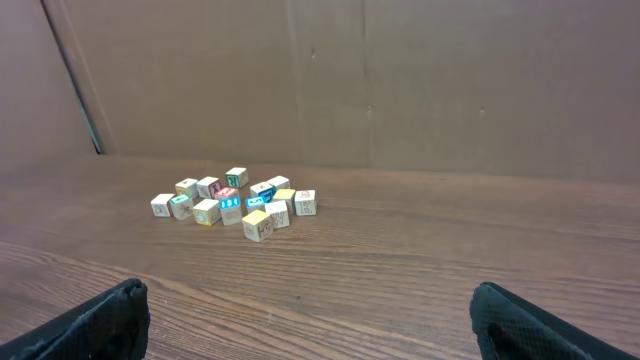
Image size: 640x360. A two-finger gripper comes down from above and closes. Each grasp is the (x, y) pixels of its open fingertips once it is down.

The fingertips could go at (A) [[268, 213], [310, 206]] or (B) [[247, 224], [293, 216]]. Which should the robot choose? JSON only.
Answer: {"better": "B", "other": "finger_hits_object"}

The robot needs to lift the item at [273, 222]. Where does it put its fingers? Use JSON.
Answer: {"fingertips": [[239, 231], [295, 225]]}

